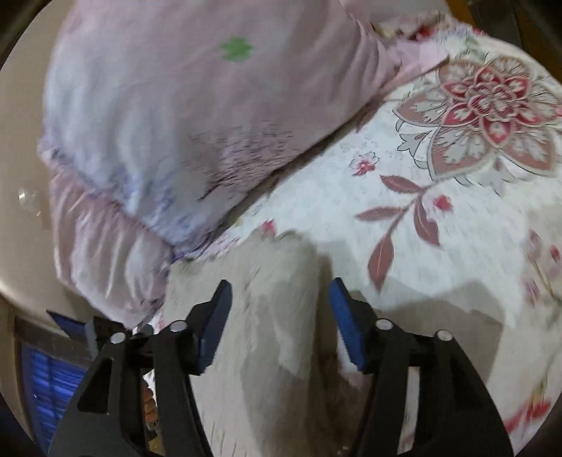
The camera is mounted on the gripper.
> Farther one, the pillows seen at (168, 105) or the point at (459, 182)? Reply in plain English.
When the pillows seen at (168, 105) and the point at (459, 182) are compared by camera distance, the farther is the pillows seen at (168, 105).
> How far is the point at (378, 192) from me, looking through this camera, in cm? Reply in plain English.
From the lens, the point at (378, 192) is about 15.2 cm away.
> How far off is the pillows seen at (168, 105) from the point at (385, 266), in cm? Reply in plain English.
Measured point to point, the point at (385, 266) and the pillows seen at (168, 105) are 21.5 cm apart.
